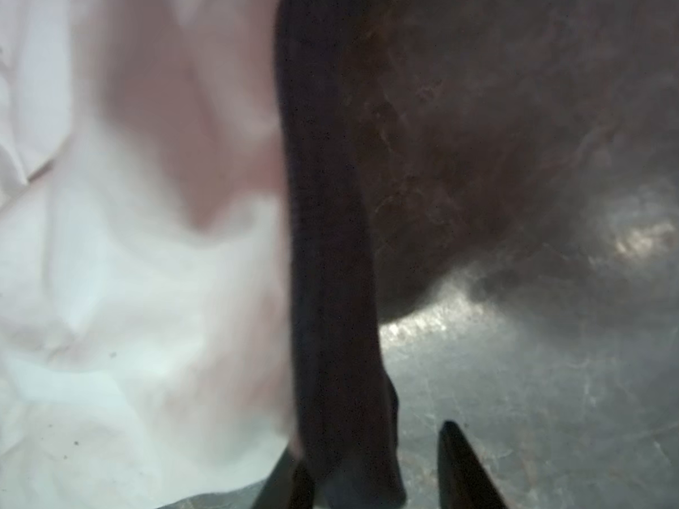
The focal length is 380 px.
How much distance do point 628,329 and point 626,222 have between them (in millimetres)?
31

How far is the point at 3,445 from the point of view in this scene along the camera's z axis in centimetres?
28.3

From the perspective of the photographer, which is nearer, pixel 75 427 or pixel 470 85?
pixel 470 85

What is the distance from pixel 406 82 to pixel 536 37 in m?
0.04

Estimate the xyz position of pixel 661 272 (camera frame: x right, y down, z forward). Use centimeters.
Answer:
(8.8, 0.5, 9.7)

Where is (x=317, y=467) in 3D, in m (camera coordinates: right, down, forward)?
(-0.004, 0.042, 0.085)

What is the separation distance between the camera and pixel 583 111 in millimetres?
91

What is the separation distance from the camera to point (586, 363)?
4.47 inches

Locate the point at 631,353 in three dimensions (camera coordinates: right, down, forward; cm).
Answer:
(8.6, 2.7, 10.7)

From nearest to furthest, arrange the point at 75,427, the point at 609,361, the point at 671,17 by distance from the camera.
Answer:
1. the point at 671,17
2. the point at 609,361
3. the point at 75,427

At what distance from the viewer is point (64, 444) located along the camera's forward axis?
24.6 centimetres

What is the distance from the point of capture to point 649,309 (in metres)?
0.10

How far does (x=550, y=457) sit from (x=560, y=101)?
0.11 metres

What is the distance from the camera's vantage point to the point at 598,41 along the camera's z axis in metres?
0.09

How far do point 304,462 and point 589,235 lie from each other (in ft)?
0.30

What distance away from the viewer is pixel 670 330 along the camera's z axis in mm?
101

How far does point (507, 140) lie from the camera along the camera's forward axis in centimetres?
10.0

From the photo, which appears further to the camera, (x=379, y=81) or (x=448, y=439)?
(x=379, y=81)

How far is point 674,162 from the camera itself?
87 mm

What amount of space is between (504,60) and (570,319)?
73mm

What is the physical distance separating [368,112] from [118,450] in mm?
221

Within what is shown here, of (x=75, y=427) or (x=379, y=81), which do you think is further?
(x=75, y=427)

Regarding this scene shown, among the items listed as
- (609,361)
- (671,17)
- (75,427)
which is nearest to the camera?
(671,17)
